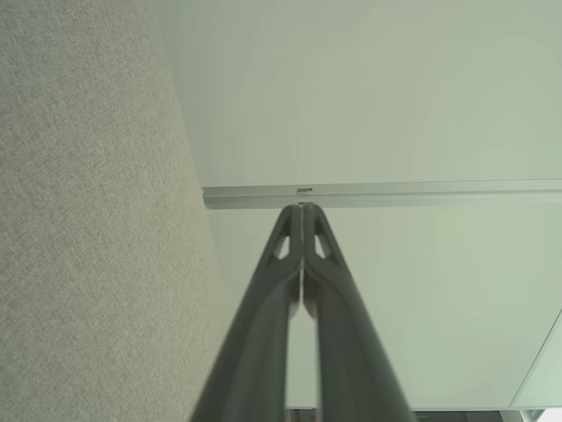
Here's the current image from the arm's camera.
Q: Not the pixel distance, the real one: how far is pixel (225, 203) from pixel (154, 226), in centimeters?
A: ~54.0 cm
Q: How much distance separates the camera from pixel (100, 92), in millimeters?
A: ~233 mm
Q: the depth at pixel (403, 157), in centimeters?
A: ~73.3 cm
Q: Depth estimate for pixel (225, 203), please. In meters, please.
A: ~0.847 m
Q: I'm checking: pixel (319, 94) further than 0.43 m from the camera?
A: yep
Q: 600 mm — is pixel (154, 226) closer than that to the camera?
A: yep
